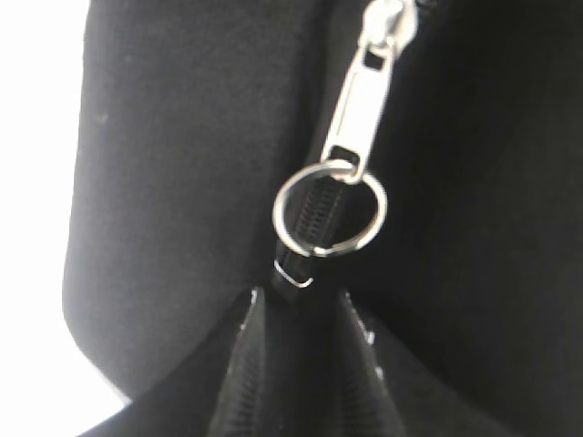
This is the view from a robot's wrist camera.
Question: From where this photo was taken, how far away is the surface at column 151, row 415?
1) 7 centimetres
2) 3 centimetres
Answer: 1)

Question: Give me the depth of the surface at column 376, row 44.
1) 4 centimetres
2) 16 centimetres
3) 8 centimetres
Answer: 3)

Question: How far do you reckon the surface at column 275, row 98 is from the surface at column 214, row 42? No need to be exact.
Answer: 2 centimetres

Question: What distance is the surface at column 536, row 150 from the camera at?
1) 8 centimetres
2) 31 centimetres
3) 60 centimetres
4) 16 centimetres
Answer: 1)

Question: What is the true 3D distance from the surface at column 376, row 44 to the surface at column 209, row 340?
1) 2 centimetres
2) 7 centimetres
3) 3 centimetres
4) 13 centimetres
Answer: 2)

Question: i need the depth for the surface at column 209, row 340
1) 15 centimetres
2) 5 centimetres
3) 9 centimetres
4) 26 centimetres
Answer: 3)

